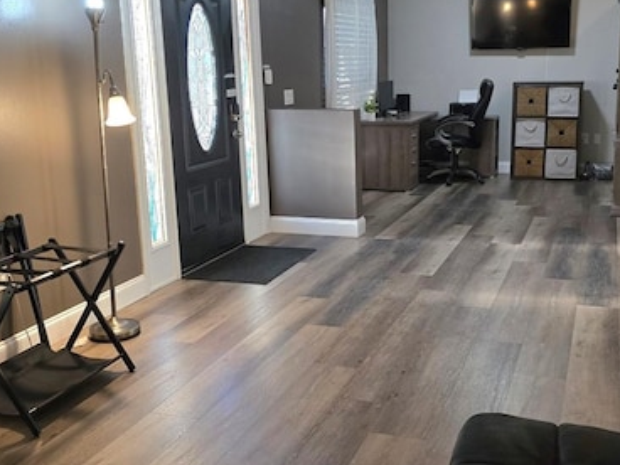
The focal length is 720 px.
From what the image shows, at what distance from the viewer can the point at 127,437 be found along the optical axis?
2835 millimetres

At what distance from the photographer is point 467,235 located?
18.7 feet

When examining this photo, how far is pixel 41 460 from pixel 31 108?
167cm

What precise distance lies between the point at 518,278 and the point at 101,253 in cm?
256

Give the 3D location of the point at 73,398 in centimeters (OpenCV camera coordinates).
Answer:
(-100, 71, 318)

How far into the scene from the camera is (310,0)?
6607 mm

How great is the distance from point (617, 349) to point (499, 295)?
36.6 inches

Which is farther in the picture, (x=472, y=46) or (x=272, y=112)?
(x=472, y=46)

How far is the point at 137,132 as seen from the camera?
4333 millimetres

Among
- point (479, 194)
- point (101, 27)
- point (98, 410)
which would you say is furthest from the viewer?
point (479, 194)

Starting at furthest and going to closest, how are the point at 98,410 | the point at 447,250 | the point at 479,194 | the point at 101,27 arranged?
the point at 479,194 → the point at 447,250 → the point at 101,27 → the point at 98,410

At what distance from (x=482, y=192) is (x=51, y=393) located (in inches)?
209

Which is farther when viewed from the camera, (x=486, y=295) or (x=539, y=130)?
(x=539, y=130)

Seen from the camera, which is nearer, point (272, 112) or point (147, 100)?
point (147, 100)

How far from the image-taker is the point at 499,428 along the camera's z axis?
194 centimetres

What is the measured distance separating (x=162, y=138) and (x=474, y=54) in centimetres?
508

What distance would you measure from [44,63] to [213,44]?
162 cm

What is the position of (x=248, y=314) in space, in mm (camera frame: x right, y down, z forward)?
(-340, 457, 4108)

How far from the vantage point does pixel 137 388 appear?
10.6 feet

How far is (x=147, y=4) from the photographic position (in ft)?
14.3

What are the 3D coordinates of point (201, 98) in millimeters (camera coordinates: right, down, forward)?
(-728, -907, 4953)

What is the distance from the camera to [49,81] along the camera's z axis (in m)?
3.64

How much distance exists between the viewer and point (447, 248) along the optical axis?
5.33 metres
